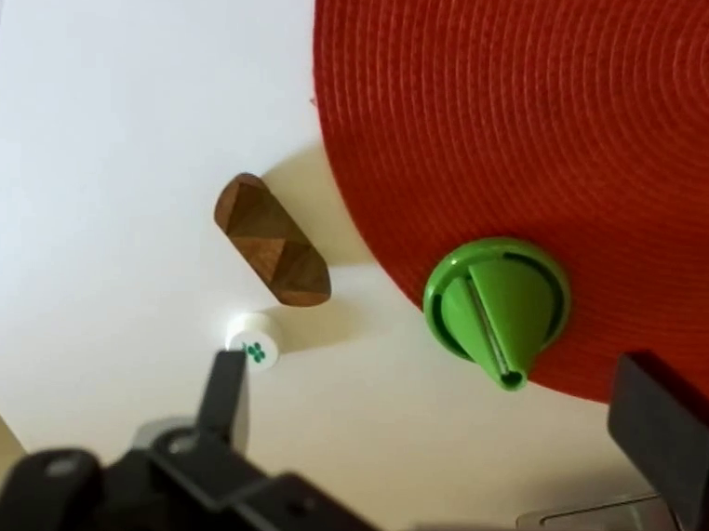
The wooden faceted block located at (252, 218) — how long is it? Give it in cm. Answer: 7.3 cm
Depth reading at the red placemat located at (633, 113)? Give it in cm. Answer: 29.4 cm
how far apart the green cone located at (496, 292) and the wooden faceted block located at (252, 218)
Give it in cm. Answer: 11.8 cm
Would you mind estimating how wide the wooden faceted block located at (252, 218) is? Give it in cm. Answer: 3.1 cm
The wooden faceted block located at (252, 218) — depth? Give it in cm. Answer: 32.6 cm
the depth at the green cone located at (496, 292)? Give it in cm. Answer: 30.6 cm
